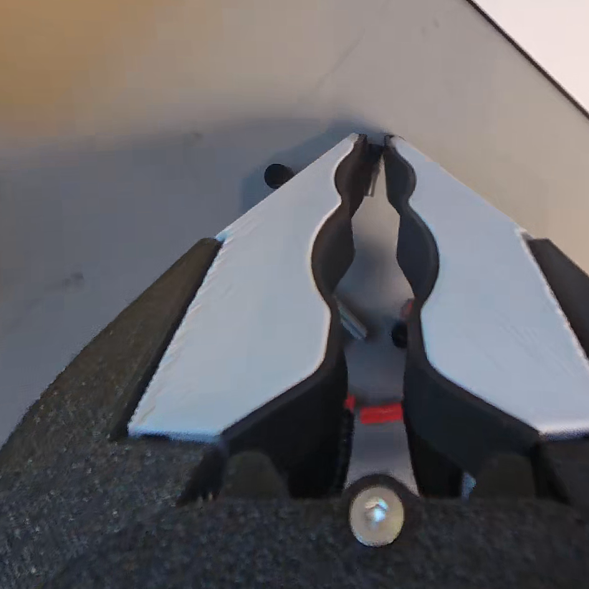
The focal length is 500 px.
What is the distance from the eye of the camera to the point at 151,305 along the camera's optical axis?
88 millimetres

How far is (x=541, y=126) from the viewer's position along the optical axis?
0.137 metres

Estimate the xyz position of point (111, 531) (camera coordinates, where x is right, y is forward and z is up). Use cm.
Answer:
(-1.8, 6.5, -2.3)

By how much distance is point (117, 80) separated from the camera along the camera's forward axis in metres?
0.157

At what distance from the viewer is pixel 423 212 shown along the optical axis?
0.098 m

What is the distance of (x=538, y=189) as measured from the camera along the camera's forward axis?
0.462ft

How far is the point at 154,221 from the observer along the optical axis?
0.163 m

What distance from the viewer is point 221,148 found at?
0.155 meters

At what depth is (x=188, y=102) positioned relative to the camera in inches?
6.07

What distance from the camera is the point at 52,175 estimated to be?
166 millimetres
